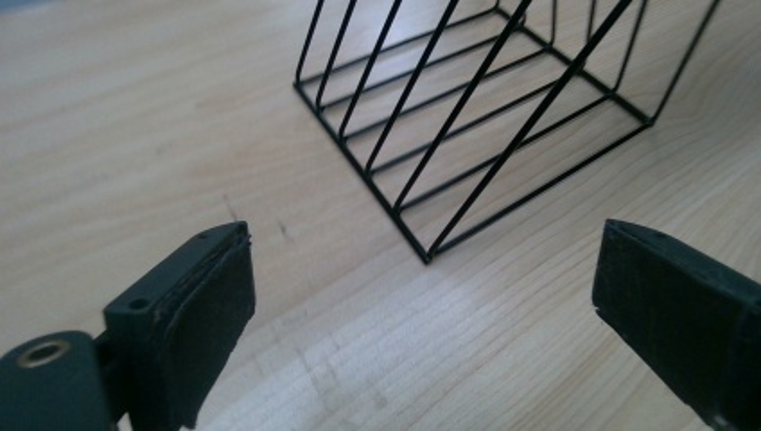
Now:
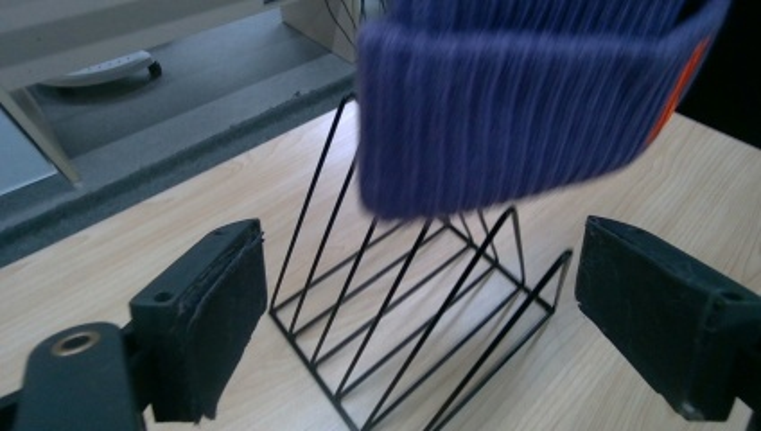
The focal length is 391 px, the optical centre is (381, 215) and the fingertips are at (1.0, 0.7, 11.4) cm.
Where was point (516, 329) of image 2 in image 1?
[600, 135]
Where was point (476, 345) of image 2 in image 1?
[548, 146]
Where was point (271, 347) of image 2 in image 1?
[294, 118]
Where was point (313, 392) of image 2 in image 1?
[338, 166]
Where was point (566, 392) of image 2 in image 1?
[661, 206]
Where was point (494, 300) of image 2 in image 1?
[576, 104]
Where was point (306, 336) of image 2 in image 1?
[331, 112]
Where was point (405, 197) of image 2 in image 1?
out of view
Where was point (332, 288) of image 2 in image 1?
[353, 77]
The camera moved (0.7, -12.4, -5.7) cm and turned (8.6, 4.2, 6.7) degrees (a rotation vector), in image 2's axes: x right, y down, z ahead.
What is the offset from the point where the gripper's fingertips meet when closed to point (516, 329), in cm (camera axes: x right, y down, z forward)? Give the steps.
Same point in image 1: (600, 135)
Lens distortion: small
Corrected for the turn = (600, 135) rotated by (-8.6, -4.2, -6.7) degrees = (553, 175)
Parallax in y = 175 − 329 = -154 px
Pixels from centre = 175 − 215 = -40 px
Depth = (focal length × move down − pixels from centre × move ahead) ÷ parallax = (391 × (-12.4) − (-40) × (-5.7)) ÷ (-154) = (-4848.4 − 228) ÷ (-154) = -5076.4 ÷ (-154) = 33.0 cm
Right of the camera = (x − centre x) × depth ÷ focal length = (516 − 381) × 33.0 ÷ 391 = 11.4 cm
Down from the camera = (y − centre y) × depth ÷ focal length = (329 − 215) × 33.0 ÷ 391 = 9.6 cm
Offset = (right, down, depth) − fingertips = (11.4, 9.6, 33.0) − (1.0, 0.7, 11.4) = (10.4, 8.9, 21.6) cm
Between the fingers? no
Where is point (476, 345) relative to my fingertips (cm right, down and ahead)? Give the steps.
Same point in image 1: (548, 146)
Lens distortion: small
Corrected for the turn = (548, 146) rotated by (-8.6, -4.2, -6.7) degrees = (507, 190)
Parallax in y = 190 − 345 = -155 px
Pixels from centre = 190 − 215 = -25 px
Depth = (focal length × move down − pixels from centre × move ahead) ÷ parallax = (391 × (-12.4) − (-25) × (-5.7)) ÷ (-155) = (-4848.4 − 142.5) ÷ (-155) = -4990.9 ÷ (-155) = 32.2 cm
Right of the camera = (x − centre x) × depth ÷ focal length = (476 − 381) × 32.2 ÷ 391 = 7.8 cm
Down from the camera = (y − centre y) × depth ÷ focal length = (345 − 215) × 32.2 ÷ 391 = 10.7 cm
Offset = (right, down, depth) − fingertips = (7.8, 10.7, 32.2) − (1.0, 0.7, 11.4) = (6.8, 10.0, 20.8) cm
Between the fingers? no
